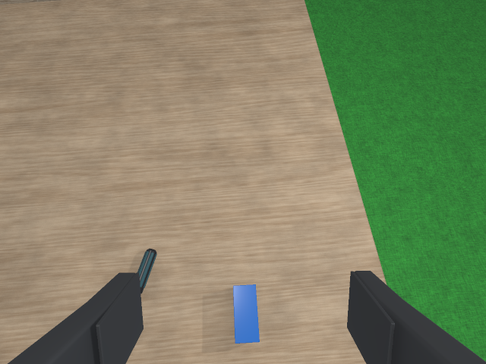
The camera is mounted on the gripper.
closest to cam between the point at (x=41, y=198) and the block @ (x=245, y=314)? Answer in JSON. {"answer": "block @ (x=245, y=314)"}
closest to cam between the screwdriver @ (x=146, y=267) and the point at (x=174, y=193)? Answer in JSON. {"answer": "screwdriver @ (x=146, y=267)"}
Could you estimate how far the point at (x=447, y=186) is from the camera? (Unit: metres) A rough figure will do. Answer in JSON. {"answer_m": 1.41}
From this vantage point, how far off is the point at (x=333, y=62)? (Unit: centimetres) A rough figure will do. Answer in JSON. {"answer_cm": 179}
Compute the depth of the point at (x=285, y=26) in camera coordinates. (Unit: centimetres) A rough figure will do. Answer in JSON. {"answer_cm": 60}
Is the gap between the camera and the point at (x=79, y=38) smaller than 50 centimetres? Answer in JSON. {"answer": false}
